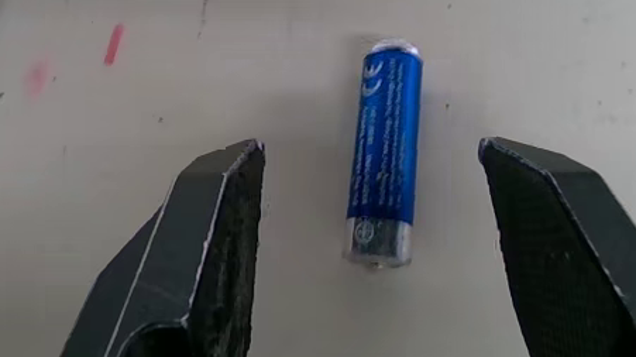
The estimate for the length of the battery at pixel (384, 151) is 49 mm.
The estimated width of the battery at pixel (384, 151) is 13 mm.
Seen from the camera, the battery at pixel (384, 151) lies at a depth of 117 mm.
